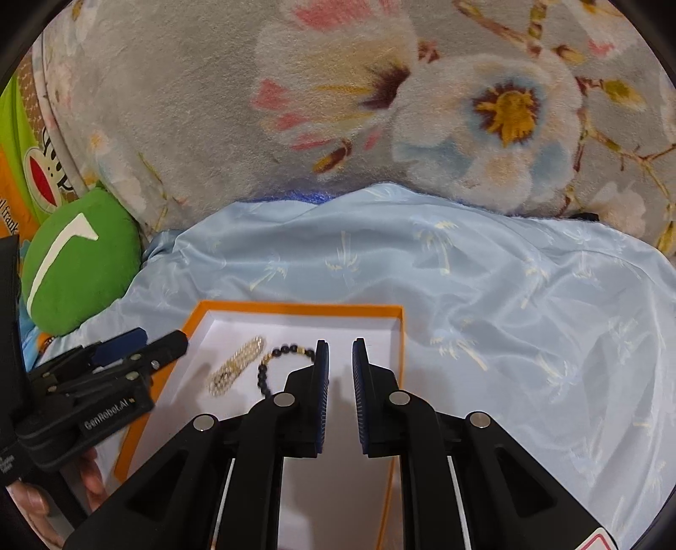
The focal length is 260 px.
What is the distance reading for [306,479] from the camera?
5.50 inches

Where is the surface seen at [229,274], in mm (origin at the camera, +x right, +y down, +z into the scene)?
(-132, -12, 295)

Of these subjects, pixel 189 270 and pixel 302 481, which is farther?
pixel 189 270

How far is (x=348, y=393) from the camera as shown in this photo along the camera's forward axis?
0.609 feet

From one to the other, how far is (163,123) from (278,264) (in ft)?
0.850

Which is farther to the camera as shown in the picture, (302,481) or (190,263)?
(190,263)

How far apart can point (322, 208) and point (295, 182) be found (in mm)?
89

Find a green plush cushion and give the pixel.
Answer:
(79, 259)

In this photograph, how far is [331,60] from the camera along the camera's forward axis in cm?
17.4

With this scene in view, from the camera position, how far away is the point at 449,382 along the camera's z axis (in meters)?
0.177

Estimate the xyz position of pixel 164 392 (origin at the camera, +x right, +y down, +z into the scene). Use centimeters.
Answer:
(-16.3, 10.0, 18.9)

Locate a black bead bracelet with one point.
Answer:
(270,367)

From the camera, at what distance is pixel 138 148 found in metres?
0.270

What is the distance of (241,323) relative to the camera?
0.253 m

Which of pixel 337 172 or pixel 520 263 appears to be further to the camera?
pixel 337 172

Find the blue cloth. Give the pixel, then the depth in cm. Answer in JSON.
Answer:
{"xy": [528, 316], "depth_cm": 17.4}

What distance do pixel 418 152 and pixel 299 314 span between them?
0.203 metres

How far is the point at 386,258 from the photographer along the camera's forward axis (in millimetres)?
230

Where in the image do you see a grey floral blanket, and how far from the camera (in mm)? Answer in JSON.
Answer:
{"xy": [380, 105], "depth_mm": 207}

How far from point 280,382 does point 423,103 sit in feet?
0.921

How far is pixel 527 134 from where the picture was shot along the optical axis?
0.178 meters
